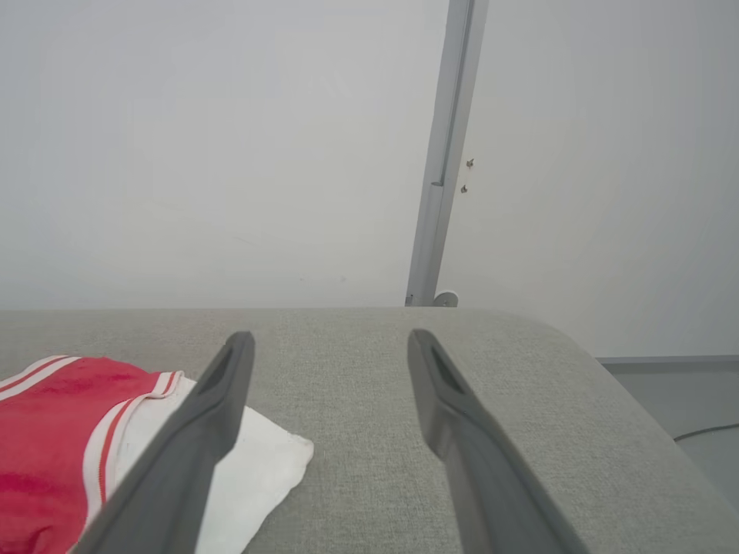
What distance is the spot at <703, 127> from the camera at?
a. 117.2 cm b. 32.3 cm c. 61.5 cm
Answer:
c
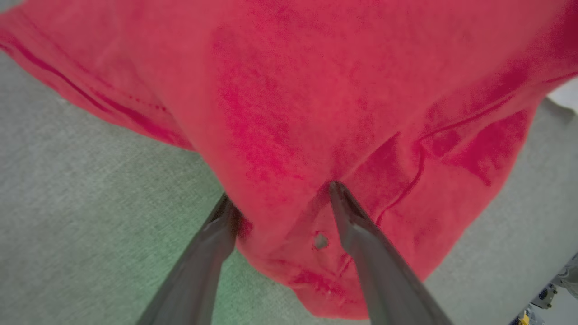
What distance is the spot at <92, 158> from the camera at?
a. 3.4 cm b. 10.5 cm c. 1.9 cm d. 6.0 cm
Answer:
b
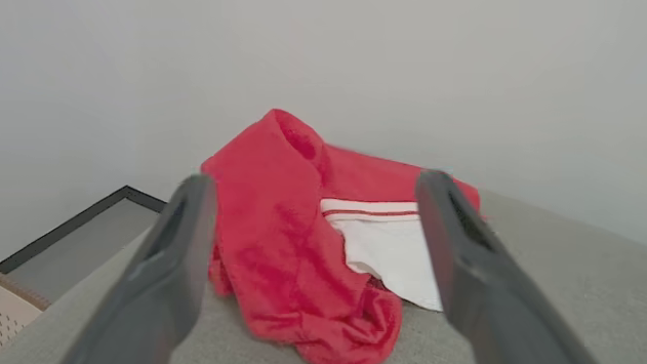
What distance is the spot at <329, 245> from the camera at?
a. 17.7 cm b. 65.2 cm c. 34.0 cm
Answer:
c
